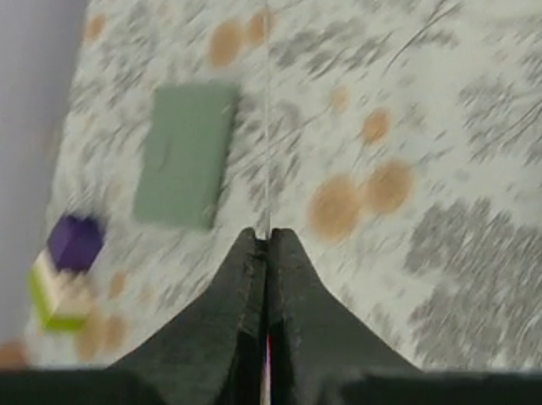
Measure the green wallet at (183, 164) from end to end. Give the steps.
Physical span ≈ 10.4 cm
Edge pixels: (172, 225), (198, 84)
Span in pixels = √((198 − 172)² + (225 − 84)²) = 143 px
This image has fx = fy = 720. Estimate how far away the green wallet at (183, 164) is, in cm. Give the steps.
Distance from the camera = focal length × physical span / span in pixels = 720 × 10.4 / 143 = 52.4 cm
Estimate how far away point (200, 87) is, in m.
0.53
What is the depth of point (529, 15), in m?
0.36
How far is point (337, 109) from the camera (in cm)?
44.3
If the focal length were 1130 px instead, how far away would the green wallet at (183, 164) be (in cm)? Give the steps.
Distance from the camera = focal length × physical span / span in pixels = 1130 × 10.4 / 143 = 82.2 cm
